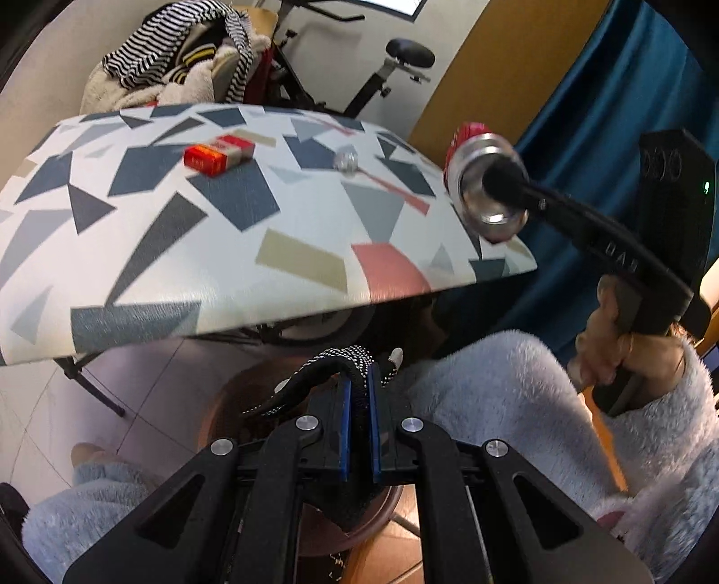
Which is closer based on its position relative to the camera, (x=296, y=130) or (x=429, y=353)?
(x=296, y=130)

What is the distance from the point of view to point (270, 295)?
0.22 meters

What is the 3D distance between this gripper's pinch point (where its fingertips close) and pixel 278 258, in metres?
0.15

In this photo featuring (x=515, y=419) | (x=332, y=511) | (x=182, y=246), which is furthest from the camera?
(x=515, y=419)

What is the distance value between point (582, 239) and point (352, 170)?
366 millimetres

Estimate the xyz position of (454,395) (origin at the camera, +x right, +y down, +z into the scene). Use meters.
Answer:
(0.124, 0.124, 0.321)

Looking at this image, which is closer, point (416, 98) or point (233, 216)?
point (233, 216)

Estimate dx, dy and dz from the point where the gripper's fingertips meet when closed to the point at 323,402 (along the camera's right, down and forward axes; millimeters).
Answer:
(-11, 1, -41)

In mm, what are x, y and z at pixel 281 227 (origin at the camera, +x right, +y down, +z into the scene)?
(-76, -72, 267)

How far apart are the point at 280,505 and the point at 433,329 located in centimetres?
96.5

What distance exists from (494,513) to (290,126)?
61.0 centimetres

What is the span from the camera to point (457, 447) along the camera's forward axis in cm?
6.4

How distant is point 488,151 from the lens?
136 mm

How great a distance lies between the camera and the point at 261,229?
255 millimetres

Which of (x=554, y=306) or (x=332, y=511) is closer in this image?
(x=332, y=511)

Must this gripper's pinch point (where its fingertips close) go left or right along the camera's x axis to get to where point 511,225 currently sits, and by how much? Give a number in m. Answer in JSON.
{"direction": "right", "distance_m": 0.100}

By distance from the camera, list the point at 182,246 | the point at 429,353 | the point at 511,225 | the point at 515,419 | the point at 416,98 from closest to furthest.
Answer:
the point at 511,225 < the point at 182,246 < the point at 515,419 < the point at 429,353 < the point at 416,98

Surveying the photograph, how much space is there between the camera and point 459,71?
0.55 meters

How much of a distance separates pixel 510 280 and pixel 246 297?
58.1cm

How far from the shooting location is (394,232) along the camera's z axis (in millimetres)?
339

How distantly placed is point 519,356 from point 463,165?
0.24 m

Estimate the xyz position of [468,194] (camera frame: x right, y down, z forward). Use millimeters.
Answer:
(68, -64, 152)

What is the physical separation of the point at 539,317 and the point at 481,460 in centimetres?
54.5

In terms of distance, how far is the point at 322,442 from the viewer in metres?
0.07

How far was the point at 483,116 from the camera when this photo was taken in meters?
0.62

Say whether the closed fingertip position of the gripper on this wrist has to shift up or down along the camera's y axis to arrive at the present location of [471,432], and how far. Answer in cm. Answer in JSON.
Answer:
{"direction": "down", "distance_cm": 11.5}

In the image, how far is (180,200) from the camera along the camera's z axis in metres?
0.24
